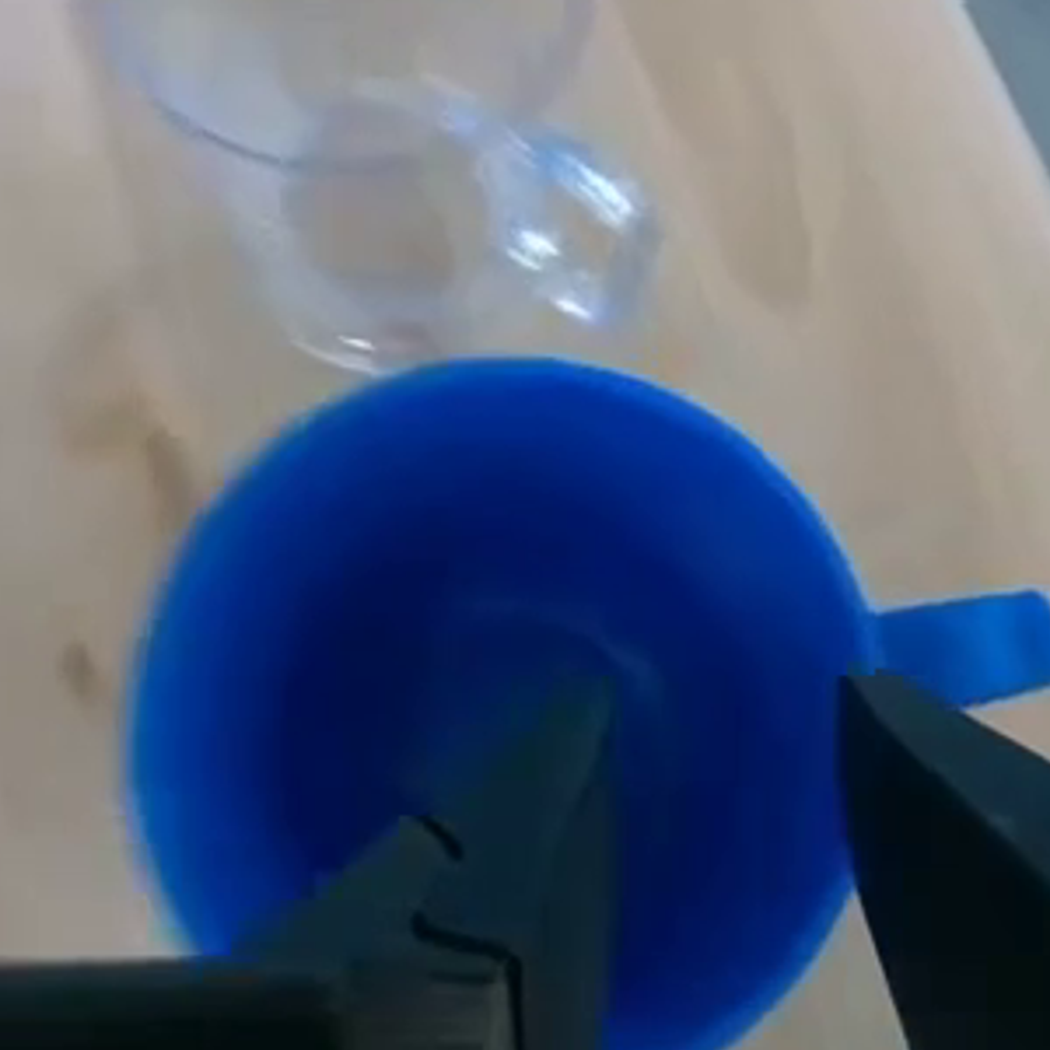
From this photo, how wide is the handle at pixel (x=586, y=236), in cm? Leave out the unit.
4.2
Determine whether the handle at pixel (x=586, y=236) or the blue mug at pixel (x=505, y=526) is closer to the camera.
blue mug
